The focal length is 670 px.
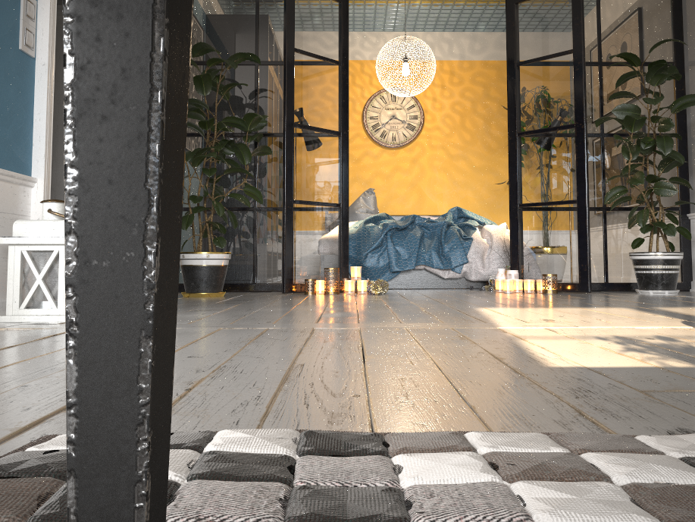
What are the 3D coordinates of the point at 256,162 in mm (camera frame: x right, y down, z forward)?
(-705, -762, 5174)

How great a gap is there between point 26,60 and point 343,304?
1.91 metres

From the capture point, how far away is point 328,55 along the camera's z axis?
5.02 metres

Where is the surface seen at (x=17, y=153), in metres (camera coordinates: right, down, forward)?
(-1.39, -0.45, 2.82)

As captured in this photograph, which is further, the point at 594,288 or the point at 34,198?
the point at 594,288

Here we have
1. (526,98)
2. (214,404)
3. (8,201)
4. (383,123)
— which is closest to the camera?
(214,404)

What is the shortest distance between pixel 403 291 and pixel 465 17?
3761 millimetres

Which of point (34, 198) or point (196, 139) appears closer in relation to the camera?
point (34, 198)

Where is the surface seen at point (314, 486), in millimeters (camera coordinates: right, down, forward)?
(-30, 204, 625)

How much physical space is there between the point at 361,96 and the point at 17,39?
5.37m

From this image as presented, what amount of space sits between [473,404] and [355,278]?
3.71 m

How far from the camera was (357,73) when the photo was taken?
7.83 metres

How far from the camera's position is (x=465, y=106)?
7.82 m

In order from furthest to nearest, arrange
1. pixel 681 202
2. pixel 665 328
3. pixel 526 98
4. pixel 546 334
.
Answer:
1. pixel 526 98
2. pixel 681 202
3. pixel 665 328
4. pixel 546 334

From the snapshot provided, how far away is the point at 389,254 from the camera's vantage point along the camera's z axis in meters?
5.52

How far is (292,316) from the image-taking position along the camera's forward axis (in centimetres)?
286

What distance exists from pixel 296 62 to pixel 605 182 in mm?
2544

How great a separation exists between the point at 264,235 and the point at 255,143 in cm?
72

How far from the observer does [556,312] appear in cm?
299

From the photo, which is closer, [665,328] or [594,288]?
[665,328]

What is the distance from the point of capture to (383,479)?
65 centimetres

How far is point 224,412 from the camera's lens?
1.04 metres

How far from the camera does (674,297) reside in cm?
422
